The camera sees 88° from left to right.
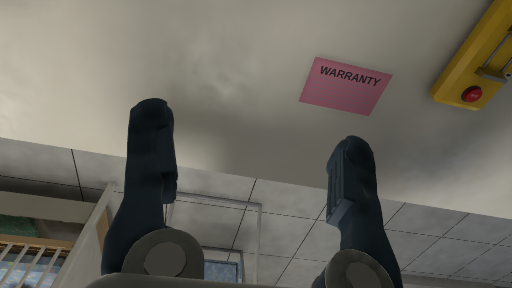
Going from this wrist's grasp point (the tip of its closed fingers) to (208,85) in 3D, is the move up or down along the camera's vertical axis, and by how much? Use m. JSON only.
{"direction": "up", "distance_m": 0.088}

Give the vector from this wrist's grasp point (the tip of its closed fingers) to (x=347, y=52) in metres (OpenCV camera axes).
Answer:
(0.133, -0.130, 0.264)

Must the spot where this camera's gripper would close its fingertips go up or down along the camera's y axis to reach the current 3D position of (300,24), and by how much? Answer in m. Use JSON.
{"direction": "up", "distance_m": 0.159}

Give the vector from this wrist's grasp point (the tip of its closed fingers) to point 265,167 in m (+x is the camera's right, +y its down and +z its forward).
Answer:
(0.019, 0.050, 0.403)

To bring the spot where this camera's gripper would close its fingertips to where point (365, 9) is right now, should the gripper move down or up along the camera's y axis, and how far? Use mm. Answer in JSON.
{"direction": "up", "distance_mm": 175}

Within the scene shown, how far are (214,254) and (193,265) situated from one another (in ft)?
8.166

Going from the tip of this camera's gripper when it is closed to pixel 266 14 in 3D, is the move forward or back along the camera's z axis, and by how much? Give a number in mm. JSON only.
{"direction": "forward", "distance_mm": 230}

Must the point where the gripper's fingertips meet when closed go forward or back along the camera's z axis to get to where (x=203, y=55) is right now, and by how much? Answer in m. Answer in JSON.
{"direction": "forward", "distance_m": 0.262}

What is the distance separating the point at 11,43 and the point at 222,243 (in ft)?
6.905

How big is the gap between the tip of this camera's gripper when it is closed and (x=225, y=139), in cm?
36.2

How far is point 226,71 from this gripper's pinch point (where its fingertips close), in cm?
30.1

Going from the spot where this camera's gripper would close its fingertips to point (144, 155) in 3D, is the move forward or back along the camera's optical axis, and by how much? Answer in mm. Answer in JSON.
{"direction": "back", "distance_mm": 35}

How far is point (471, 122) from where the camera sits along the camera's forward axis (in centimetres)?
46.9

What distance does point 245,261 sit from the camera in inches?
95.43

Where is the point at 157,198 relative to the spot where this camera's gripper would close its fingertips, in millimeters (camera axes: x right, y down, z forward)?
(-28, 19, -47)

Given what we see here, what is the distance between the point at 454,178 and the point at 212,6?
57.5 centimetres

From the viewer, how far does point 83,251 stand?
144.2 centimetres

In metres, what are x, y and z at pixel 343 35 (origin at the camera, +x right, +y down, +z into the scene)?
(0.123, -0.152, 0.372)

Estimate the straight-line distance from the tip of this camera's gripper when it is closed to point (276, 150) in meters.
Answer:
0.378

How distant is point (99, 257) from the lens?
171.5 centimetres
